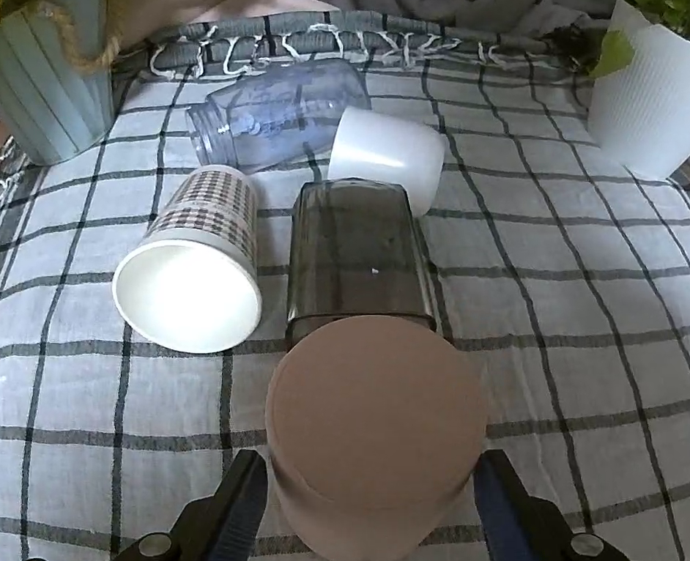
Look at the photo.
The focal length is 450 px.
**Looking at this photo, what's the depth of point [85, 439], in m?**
It's roughly 0.203 m from the lens.

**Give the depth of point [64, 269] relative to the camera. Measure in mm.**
Estimated at 273 mm.

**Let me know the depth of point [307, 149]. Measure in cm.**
34.4 cm from the camera.

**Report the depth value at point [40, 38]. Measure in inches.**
Depth: 9.7 in.

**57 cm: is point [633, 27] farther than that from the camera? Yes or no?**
no

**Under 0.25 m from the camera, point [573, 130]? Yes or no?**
no

